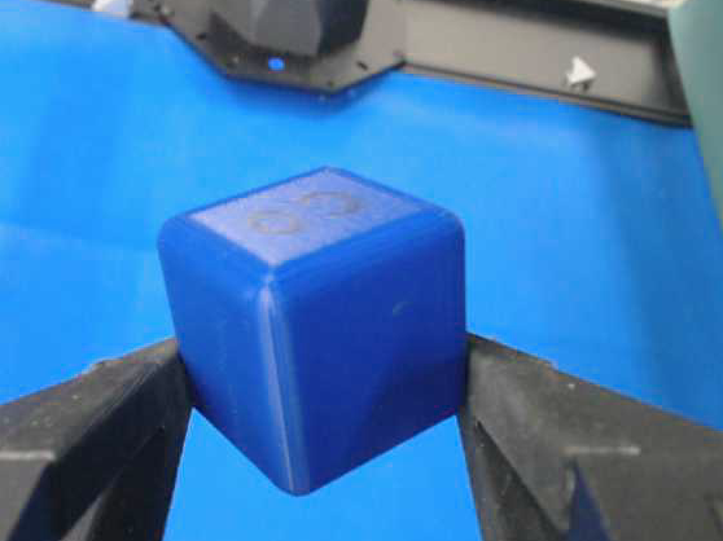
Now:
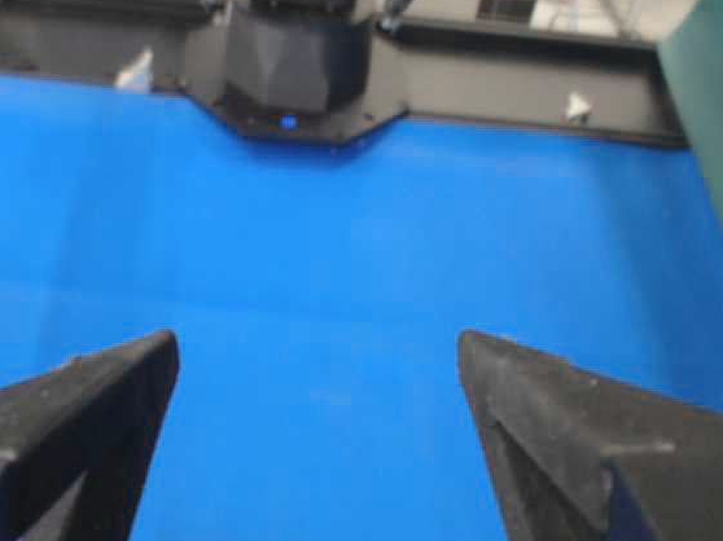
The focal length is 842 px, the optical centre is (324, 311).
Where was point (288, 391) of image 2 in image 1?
hidden
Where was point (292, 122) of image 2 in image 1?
[280, 64]
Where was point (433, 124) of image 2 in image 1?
[429, 79]
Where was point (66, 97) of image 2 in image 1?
[38, 15]
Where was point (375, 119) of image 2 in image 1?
[368, 68]
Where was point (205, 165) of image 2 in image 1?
[184, 103]
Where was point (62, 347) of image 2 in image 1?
[18, 295]
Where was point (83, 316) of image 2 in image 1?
[42, 262]
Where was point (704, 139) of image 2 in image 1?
[707, 119]
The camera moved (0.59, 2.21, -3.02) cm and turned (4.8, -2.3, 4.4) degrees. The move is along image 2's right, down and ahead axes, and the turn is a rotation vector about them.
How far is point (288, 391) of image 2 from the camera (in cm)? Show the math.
Same point in image 1: hidden, so can't triangulate
Estimated depth ≈ 52.3 cm
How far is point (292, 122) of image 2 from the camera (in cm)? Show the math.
Same point in image 1: (280, 64)
Lens distortion: small
Without the rotation = (280, 64) rotated by (-4.8, 2.3, -4.4) degrees = (299, 142)
Disparity in y = 142 − 122 = 20 px
Pixels from centre = 142 − 311 = -169 px
Depth = (focal length × move down − pixels from centre × move ahead) ÷ disparity = (842 × 2.21 − (-169) × (-3.02)) ÷ 20 = (1860.82 − 510.38) ÷ 20 = 1350.44 ÷ 20 = 67.5 cm
